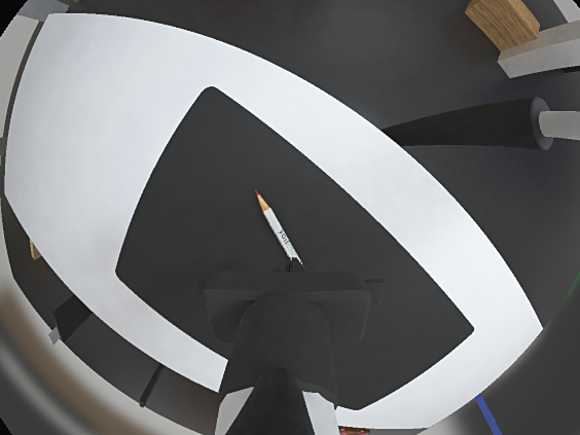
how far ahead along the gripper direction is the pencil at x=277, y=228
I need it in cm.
6.3 centimetres
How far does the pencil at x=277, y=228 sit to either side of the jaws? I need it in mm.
18 millimetres left
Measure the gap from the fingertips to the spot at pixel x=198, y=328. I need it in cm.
23.8 centimetres
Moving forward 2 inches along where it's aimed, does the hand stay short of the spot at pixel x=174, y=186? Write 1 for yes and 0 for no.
1
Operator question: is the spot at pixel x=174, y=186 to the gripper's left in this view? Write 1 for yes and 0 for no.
1
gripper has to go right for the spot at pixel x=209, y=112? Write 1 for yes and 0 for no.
0
